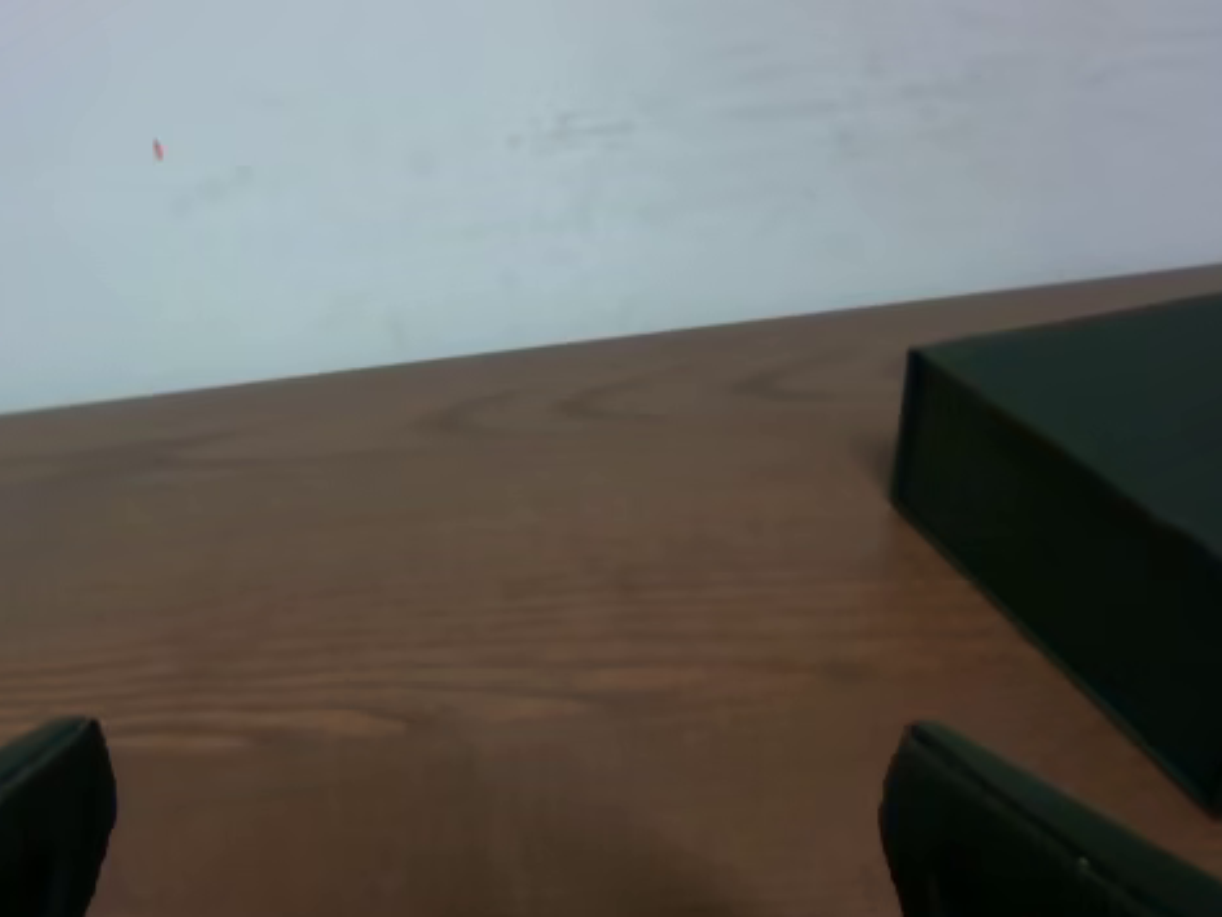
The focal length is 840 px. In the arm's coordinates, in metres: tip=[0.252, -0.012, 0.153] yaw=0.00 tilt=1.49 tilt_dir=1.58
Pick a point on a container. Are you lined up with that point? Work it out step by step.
Container: at (1122, 545)
Going straight down, the gripper lands: below the image
Error right in the image ≈ 0.196 m
Error up in the image ≈ 0.156 m
Image right, in the arm's axes = (cos(yaw), sin(yaw)) = (cos(0.00), sin(0.00)) = (1.000, 0.000)
Image up, in the arm's axes = (-sin(yaw), cos(yaw)) = (0.000, 1.000)
Move = error right × image right + error up × image up = 0.196 × (1.000, 0.000) + 0.156 × (0.000, 1.000) = (0.196, 0.156) m
Goal = tip + move = (0.252, -0.012) + (0.196, 0.156) = (0.448, 0.144) m
Length of the move = √(0.196² + 0.156²) = 0.251 m
Lined up (within 0.02 m)? 0.251 ≥ 0.02, so no
